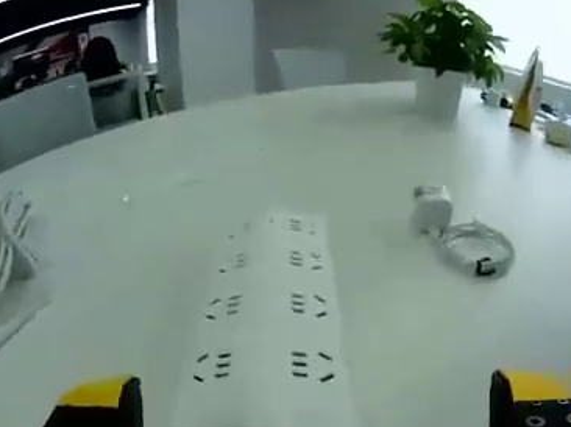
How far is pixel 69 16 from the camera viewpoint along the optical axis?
3.611m

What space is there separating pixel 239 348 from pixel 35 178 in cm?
66.3

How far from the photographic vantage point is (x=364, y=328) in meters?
0.209

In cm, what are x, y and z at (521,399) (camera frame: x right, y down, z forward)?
(6.8, 5.4, 6.6)

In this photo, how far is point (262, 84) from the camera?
3400mm

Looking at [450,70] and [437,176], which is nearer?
[437,176]

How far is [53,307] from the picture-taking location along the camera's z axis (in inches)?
9.15

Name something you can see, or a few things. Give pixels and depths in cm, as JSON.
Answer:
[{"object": "potted plant", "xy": [443, 45], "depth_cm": 68.8}, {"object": "large white table", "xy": [526, 351], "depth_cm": 16.7}]

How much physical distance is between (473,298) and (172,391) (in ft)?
0.739

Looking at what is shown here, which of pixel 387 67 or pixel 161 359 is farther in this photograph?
pixel 387 67

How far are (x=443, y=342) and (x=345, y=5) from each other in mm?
2967

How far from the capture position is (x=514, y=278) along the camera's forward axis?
23.4cm

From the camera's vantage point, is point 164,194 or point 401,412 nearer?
point 401,412

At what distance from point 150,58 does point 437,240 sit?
5.802m

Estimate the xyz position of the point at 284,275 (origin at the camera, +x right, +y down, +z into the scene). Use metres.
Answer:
(-0.001, 0.041, 0.217)

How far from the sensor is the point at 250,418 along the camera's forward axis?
12.6cm

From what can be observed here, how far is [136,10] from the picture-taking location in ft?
14.148

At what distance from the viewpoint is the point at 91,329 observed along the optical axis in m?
0.213
